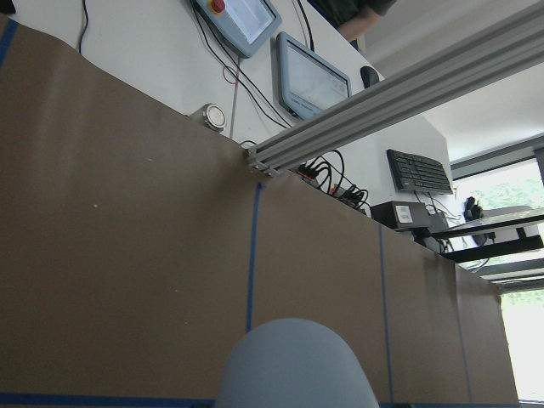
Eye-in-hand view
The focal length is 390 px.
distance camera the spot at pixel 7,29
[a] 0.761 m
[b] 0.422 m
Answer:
b
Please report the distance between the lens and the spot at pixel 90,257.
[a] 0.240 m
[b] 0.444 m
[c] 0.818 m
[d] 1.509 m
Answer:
b
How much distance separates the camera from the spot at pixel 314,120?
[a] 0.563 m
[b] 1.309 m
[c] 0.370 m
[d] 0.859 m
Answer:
a
